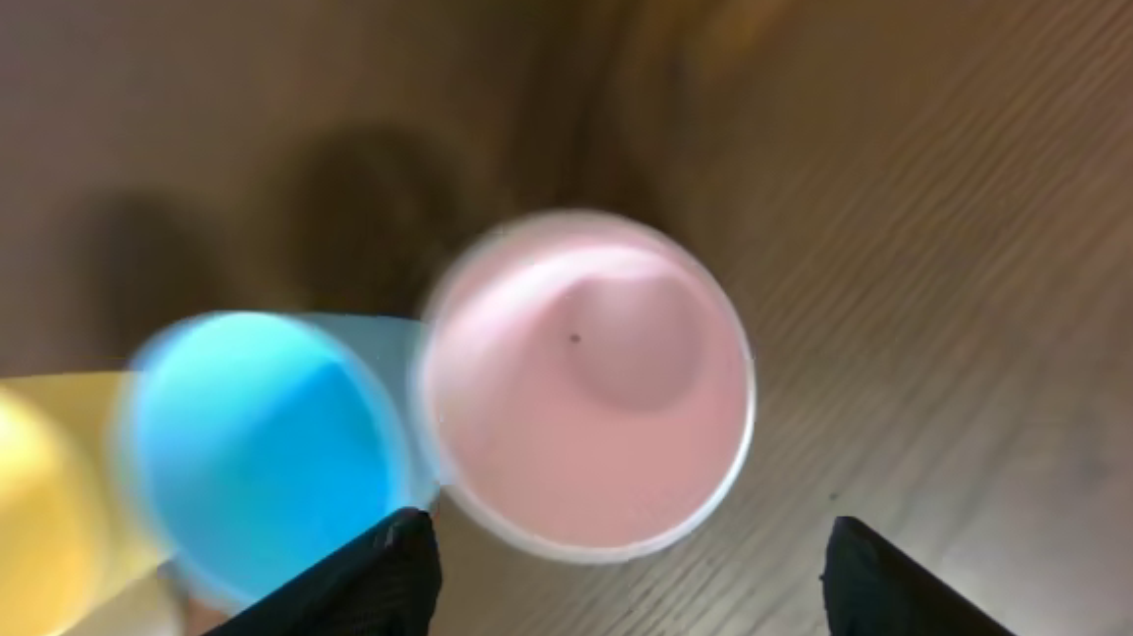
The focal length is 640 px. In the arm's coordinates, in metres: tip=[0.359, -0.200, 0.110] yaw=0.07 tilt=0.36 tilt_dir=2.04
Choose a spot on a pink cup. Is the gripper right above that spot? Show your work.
Pink cup: pixel (588, 383)
Going straight down, the gripper lands at: (674, 411)
Offset right in the picture ≈ -0.029 m
Offset up in the picture ≈ 0.007 m
Picture right, in the arm's axes = (cos(yaw), sin(yaw)) = (cos(0.07), sin(0.07)) = (0.998, 0.070)
Picture up, in the arm's axes = (-sin(yaw), cos(yaw)) = (-0.070, 0.998)
Move = offset right × picture right + offset up × picture up = -0.029 × (0.998, 0.070) + 0.007 × (-0.070, 0.998) = (-0.029, 0.005) m
Target = tip + move = (0.359, -0.200) + (-0.029, 0.005) = (0.330, -0.195) m
Length of the move = √((-0.029)² + 0.005²) = 0.029 m
Lined up (within 0.02 m)? 0.029 ≥ 0.02, so no
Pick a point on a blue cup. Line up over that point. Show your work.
Blue cup: pixel (268, 454)
Going straight down, the gripper lands at: (674, 411)
Offset right in the picture ≈ -0.109 m
Offset up in the picture ≈ -0.006 m
Picture right, in the arm's axes = (cos(yaw), sin(yaw)) = (cos(0.07), sin(0.07)) = (0.998, 0.070)
Picture up, in the arm's axes = (-sin(yaw), cos(yaw)) = (-0.070, 0.998)
Move = offset right × picture right + offset up × picture up = -0.109 × (0.998, 0.070) + (-0.006) × (-0.070, 0.998) = (-0.108, -0.014) m
Target = tip + move = (0.359, -0.200) + (-0.108, -0.014) = (0.251, -0.214) m
Length of the move = √((-0.108)² + (-0.014)²) = 0.109 m
Lined up already (within 0.02 m)? 0.109 ≥ 0.02, so no
